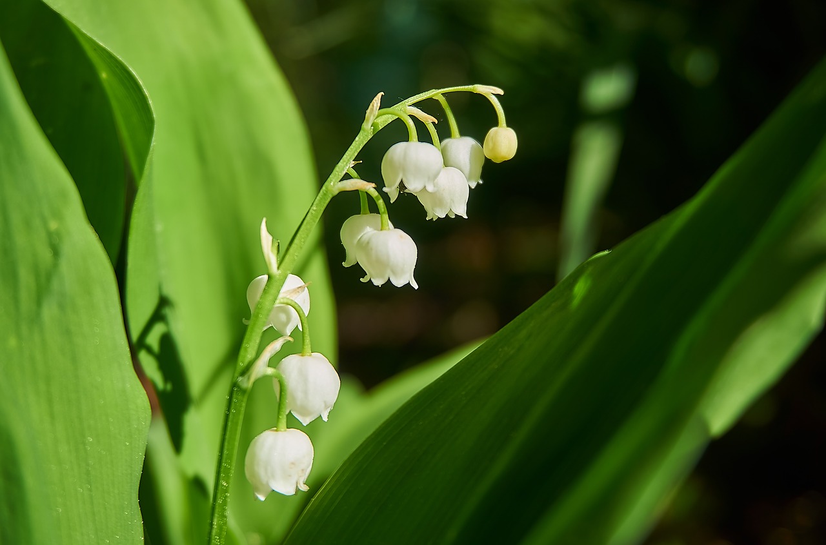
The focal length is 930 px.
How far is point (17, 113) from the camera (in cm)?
8.3
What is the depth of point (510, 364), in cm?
9.4
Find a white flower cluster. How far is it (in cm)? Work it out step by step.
Position in the image: (377, 261)
Edges: (245, 472), (477, 86)
Span in pixels = √((477 - 245)² + (472 - 86)²) = 450 px
True span ≈ 4.9 cm
Depth = focal length · true span / span in pixels = 930 · 4.9 / 450 = 10.1 cm
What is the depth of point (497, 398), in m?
0.09
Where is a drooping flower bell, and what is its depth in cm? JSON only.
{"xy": [309, 386], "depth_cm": 9.8}
